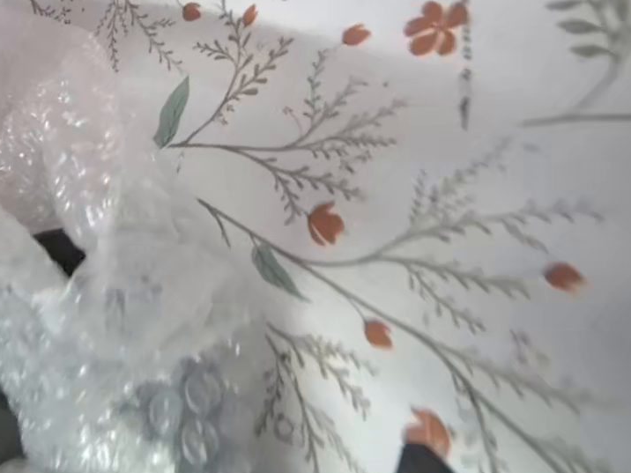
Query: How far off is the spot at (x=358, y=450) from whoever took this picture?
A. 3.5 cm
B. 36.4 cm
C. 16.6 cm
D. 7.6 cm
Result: C.
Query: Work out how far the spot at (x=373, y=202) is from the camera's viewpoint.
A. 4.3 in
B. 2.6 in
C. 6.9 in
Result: C.
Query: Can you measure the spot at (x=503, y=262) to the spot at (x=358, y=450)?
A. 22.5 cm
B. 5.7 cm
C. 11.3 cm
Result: B.
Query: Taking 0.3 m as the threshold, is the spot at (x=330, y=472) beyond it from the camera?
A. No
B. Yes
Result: A.
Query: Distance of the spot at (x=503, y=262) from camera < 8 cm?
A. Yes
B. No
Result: B.
